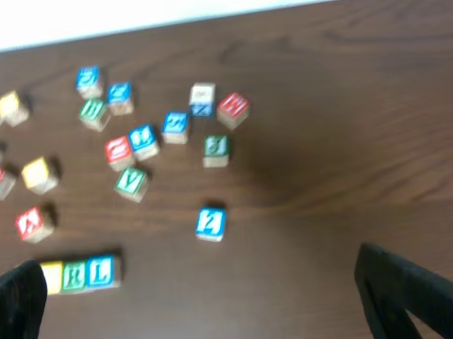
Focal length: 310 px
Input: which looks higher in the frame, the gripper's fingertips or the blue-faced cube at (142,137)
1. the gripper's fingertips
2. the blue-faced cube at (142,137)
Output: 2
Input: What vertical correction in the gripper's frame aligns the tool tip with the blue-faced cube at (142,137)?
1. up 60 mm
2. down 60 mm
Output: 2
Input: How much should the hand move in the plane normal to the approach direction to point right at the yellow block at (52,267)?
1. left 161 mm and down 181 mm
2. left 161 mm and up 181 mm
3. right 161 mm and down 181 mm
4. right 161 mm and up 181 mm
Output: 1
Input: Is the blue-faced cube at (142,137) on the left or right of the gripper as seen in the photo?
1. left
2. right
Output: 1
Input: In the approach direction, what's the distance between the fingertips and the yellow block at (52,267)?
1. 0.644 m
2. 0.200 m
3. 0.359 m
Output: 2
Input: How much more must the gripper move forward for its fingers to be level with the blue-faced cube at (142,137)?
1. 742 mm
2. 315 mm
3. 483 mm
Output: 2
